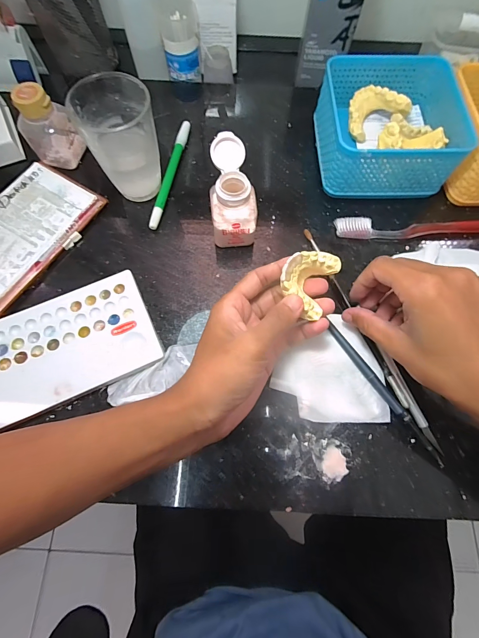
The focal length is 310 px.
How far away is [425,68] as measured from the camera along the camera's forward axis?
32.6cm

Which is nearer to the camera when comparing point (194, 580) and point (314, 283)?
point (314, 283)

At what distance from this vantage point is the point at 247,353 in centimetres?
20.6

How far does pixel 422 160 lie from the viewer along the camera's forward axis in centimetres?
29.3

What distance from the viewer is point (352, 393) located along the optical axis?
26.8cm

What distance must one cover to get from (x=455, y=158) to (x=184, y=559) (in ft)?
2.037

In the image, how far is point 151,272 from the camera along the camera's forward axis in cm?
30.5

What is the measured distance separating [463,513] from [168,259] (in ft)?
1.088

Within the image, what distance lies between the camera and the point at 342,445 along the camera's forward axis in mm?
257

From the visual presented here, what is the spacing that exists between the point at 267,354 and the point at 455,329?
0.431ft

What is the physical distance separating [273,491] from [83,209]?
316 millimetres

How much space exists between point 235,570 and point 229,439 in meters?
0.355

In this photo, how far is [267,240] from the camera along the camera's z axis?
32.1cm

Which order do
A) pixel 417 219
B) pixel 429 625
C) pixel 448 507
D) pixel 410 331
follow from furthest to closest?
pixel 429 625 → pixel 417 219 → pixel 448 507 → pixel 410 331

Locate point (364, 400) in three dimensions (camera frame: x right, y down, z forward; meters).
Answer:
(0.107, 0.070, 0.265)

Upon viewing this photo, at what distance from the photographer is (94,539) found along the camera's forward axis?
70.4 cm

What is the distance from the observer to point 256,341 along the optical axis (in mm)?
210

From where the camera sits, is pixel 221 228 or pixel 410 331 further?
pixel 221 228

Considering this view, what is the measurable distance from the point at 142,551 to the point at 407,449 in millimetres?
423

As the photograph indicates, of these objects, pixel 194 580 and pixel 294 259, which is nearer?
pixel 294 259

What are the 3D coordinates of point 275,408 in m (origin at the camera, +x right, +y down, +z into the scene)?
(0.031, 0.077, 0.266)

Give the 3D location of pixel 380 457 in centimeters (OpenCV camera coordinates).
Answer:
(11.6, 11.3, 25.3)

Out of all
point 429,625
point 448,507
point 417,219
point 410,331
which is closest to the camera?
point 410,331
